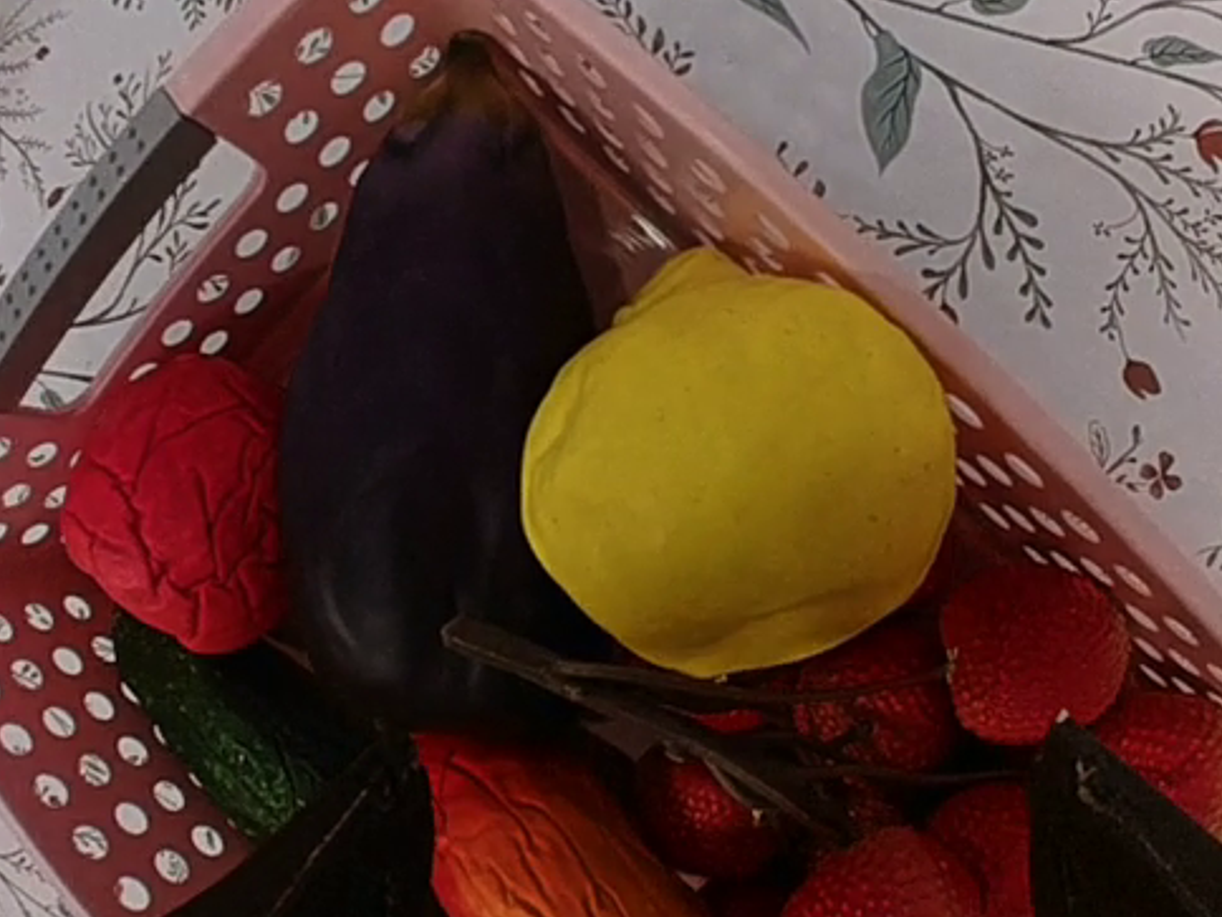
Which way in the image, up or down, should the robot move the dark eggplant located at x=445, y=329 to put it at the yellow lemon?
Down
Across the image, toward the dark eggplant, which way does the yellow lemon need to go? Left or right?
Left
width of the yellow lemon less than 3.6 centimetres? Yes or no?
No
